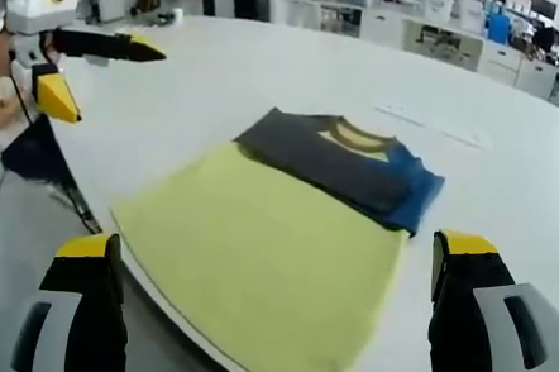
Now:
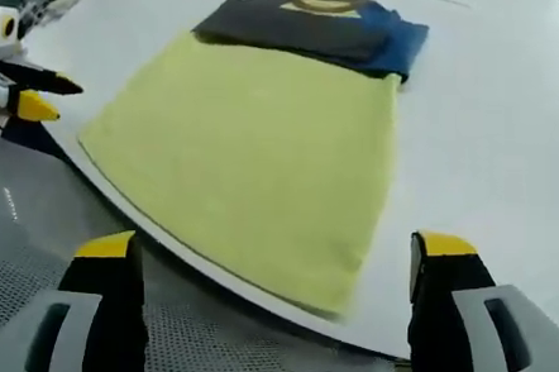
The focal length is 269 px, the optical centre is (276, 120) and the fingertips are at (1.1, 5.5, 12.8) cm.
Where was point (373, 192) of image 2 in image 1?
[364, 329]
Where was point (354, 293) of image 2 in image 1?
out of view
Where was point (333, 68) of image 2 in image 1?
[353, 214]
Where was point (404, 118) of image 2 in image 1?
[403, 273]
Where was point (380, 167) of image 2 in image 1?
[373, 311]
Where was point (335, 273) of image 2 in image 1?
out of view
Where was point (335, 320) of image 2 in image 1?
out of view
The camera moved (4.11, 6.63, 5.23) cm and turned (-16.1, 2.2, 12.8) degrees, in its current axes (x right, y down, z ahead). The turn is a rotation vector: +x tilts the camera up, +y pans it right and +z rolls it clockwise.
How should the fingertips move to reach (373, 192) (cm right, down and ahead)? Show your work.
Same point in image 1: (364, 329)
Lens distortion: too large to triangulate
Depth by eye ≈ 20.0 cm
Right of the camera ≈ 7.8 cm
Down from the camera ≈ 5.8 cm
From the fingertips = (right, down, depth) - fingertips = (7.8, 5.8, 20.0) - (1.1, 5.5, 12.8) = (6.7, 0.3, 7.2) cm
Is that point where the fingertips would close? no
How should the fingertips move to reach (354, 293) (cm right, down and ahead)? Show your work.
Same point in image 1: out of view, so can't triangulate
Depth by eye ≈ 15.2 cm
Right of the camera ≈ 5.4 cm
Down from the camera ≈ 12.0 cm
From the fingertips = (right, down, depth) - fingertips = (5.4, 12.0, 15.2) - (1.1, 5.5, 12.8) = (4.3, 6.5, 2.4) cm
Is that point where the fingertips would close? no
